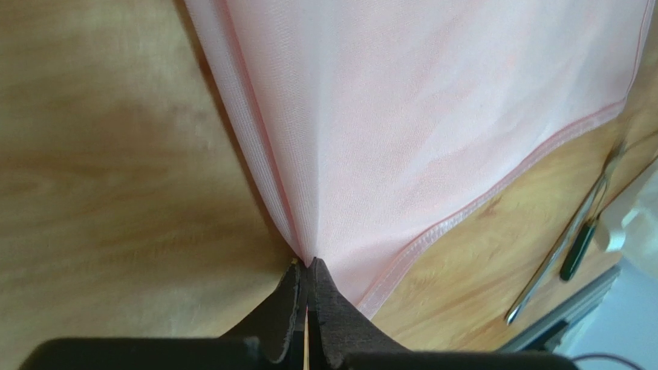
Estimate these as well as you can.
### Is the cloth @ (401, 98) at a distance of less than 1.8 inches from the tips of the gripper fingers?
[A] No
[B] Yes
A

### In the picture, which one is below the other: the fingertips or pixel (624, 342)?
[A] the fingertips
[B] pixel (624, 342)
B

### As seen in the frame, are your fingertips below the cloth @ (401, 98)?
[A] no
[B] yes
B

